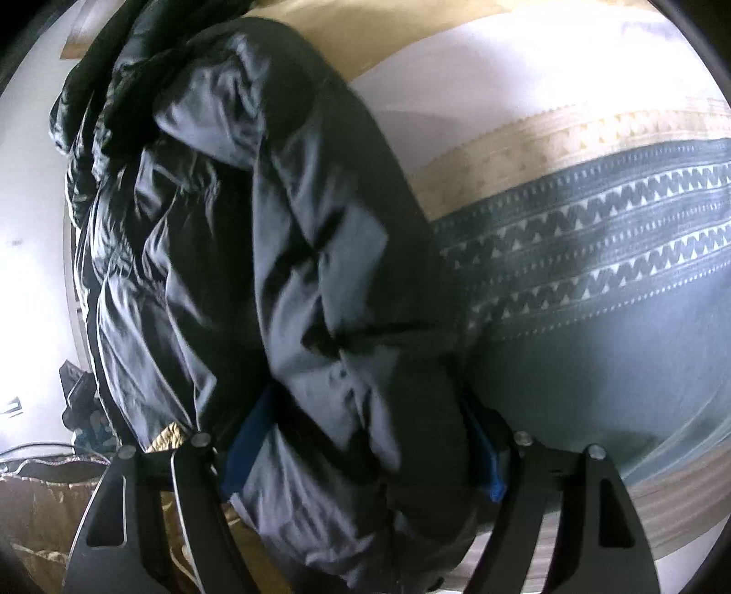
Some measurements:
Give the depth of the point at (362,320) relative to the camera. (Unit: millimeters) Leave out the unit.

73

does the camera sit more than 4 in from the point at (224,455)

no

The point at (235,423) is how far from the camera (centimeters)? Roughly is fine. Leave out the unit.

7

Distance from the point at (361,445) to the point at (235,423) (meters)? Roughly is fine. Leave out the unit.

0.04

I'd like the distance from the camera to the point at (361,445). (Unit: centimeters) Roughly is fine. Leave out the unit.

8

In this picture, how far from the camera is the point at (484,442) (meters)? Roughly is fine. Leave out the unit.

0.06

